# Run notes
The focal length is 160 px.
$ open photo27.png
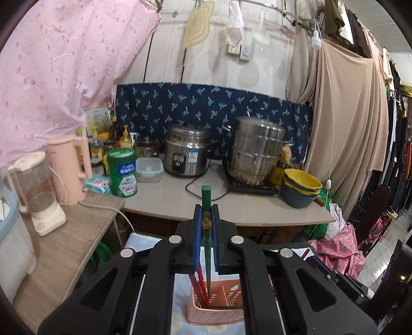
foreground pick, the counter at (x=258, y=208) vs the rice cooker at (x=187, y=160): The counter.
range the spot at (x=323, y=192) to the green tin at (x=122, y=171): 1.417 m.
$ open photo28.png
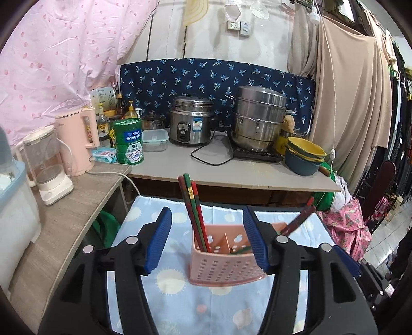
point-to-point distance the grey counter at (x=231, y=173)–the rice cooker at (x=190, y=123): 0.335 m.
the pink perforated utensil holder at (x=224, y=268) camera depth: 0.236 m.
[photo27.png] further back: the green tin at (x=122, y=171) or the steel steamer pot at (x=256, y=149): The steel steamer pot.
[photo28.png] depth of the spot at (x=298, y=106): 0.921 m.
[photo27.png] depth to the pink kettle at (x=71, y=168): 0.403 m.
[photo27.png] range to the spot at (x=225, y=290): 0.247 m.
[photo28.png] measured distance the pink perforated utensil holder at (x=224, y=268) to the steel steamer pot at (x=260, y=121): 0.646 m.
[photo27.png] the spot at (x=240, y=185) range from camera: 0.784 m.
